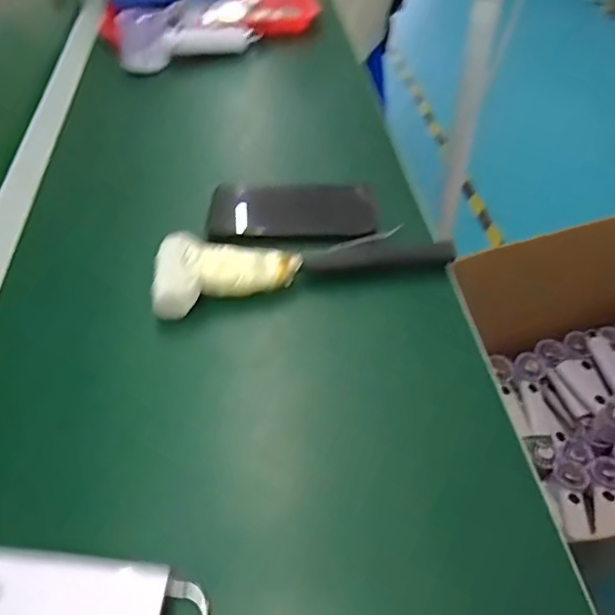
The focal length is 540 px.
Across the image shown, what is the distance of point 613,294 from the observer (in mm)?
1059

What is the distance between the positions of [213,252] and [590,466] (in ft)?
3.045

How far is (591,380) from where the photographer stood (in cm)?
113.9

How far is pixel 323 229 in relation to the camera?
50.2cm

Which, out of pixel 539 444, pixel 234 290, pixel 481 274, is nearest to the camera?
pixel 234 290

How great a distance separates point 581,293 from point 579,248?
0.439 feet

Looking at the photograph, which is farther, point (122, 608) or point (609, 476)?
point (609, 476)

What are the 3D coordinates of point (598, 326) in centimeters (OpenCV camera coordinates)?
(63.3, 4.2, 116.4)

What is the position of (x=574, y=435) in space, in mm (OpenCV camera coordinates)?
(549, 262, 1099)

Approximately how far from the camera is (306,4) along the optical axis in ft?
2.897

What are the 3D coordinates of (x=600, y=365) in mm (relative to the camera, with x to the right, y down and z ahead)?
(630, 125, 1152)

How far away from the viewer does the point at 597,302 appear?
1071 millimetres

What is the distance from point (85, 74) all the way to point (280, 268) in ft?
1.544

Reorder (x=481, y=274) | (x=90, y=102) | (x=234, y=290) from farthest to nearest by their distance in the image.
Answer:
(x=481, y=274)
(x=90, y=102)
(x=234, y=290)

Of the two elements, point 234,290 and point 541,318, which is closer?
point 234,290

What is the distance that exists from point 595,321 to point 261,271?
969mm

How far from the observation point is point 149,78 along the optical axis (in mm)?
766

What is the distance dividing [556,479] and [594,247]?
43.9 centimetres

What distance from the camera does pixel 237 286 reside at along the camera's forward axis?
0.436 meters

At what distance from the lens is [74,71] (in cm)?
70.8

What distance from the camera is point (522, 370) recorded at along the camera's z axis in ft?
3.745

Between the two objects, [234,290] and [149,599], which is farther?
[234,290]

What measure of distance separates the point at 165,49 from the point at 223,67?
86mm
